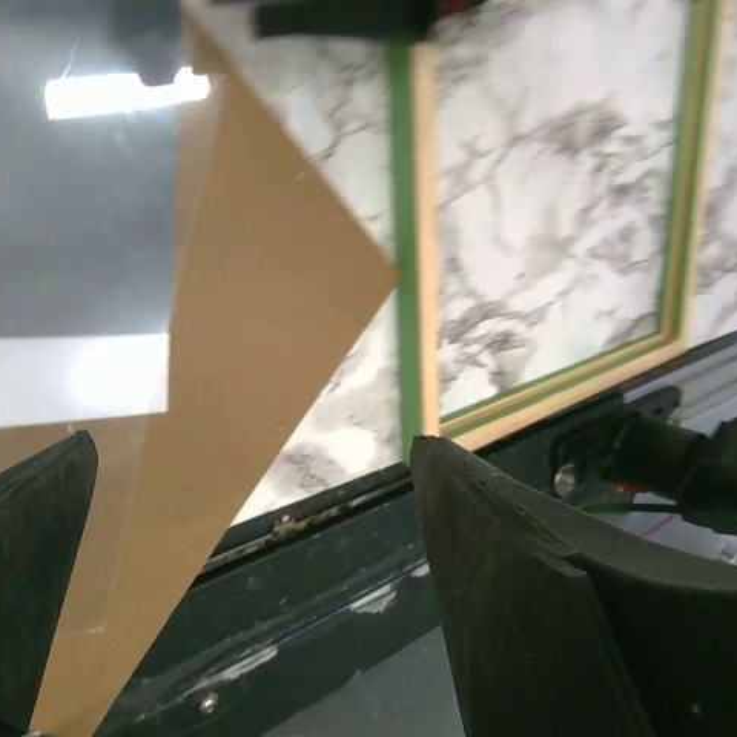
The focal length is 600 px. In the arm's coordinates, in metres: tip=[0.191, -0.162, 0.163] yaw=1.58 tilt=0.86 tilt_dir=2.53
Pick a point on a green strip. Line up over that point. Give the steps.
Green strip: pixel (399, 62)
Spot straight below the gripper: (89, 364)
Offset right in the image ≈ 0.169 m
Offset up in the image ≈ 0.146 m
Image right, in the arm's axes = (cos(yaw), sin(yaw)) = (cos(1.58), sin(1.58)) = (-0.009, 1.000)
Image up, in the arm's axes = (-sin(yaw), cos(yaw)) = (-1.000, -0.009)
Move = offset right * image right + offset up * image up = 0.169 * (-0.009, 1.000) + 0.146 * (-1.000, -0.009) = (-0.148, 0.168) m
Target = tip + move = (0.191, -0.162) + (-0.148, 0.168) = (0.043, 0.006) m
Length of the move = sqrt((-0.148)^2 + 0.168^2) = 0.224 m
Lined up before moving (within 0.02 m)? 0.224 >= 0.02, so no
